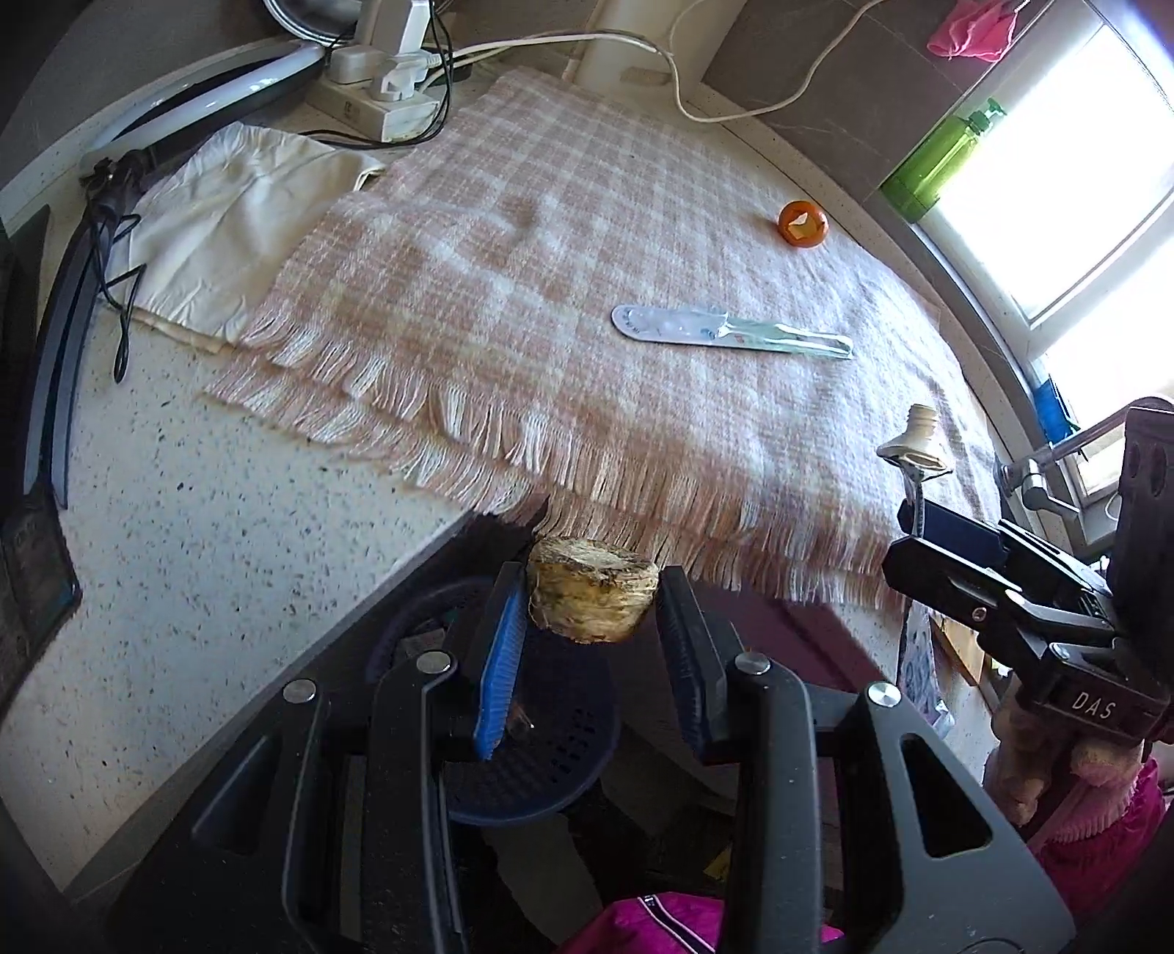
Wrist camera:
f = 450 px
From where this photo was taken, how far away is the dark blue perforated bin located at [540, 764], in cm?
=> Approximately 42.7cm.
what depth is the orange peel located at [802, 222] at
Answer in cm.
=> Approximately 37.4cm.
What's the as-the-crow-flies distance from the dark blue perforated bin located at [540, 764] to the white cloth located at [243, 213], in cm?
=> Approximately 56.7cm.
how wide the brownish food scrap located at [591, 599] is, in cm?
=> Approximately 3.0cm.
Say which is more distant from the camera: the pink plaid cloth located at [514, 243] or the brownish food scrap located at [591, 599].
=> The pink plaid cloth.
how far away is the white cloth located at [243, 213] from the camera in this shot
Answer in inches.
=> Approximately 7.0in.
